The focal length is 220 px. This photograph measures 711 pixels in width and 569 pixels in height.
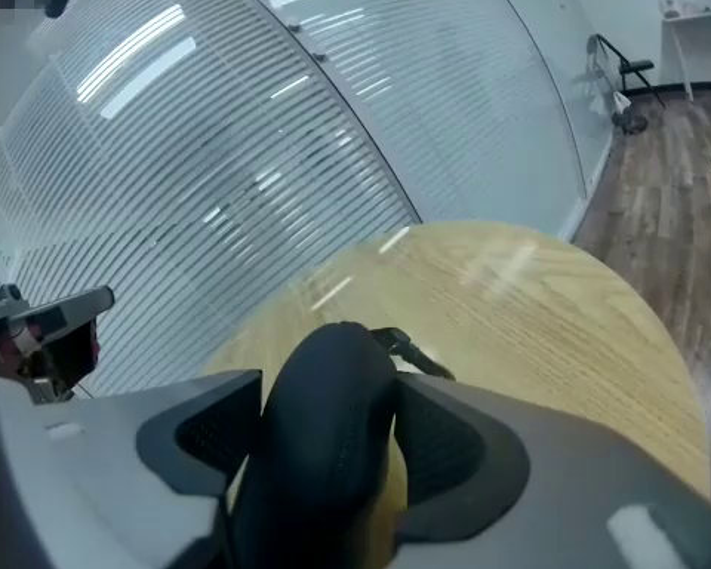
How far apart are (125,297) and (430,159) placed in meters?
0.85

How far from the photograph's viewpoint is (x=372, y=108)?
43.6cm

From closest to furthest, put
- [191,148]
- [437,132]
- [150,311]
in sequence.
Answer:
[191,148] → [150,311] → [437,132]

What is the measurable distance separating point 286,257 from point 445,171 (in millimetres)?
478

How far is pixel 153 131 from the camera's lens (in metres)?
0.30

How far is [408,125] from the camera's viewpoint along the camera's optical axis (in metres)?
0.48

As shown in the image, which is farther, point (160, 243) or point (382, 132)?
point (382, 132)

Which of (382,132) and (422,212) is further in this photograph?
(422,212)

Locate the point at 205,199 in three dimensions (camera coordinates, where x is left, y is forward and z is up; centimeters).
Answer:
(31.7, 39.0, 17.9)

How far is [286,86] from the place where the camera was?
1.223ft

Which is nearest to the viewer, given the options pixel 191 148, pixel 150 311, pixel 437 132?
pixel 191 148

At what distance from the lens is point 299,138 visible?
0.42 metres

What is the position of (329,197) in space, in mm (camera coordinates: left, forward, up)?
(57, 485, 198)

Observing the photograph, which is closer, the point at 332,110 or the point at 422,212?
the point at 332,110

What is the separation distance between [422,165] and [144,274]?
0.73 metres

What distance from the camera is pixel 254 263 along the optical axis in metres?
0.47

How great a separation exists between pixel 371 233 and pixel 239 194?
32.1cm

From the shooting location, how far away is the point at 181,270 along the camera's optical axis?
1.354ft

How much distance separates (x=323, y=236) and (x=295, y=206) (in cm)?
9.4

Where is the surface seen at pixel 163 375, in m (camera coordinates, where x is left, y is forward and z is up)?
(0.506, 0.459, -0.260)

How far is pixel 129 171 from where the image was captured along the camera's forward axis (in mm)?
305

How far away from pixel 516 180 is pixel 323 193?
26.95 inches

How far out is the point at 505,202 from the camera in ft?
2.19
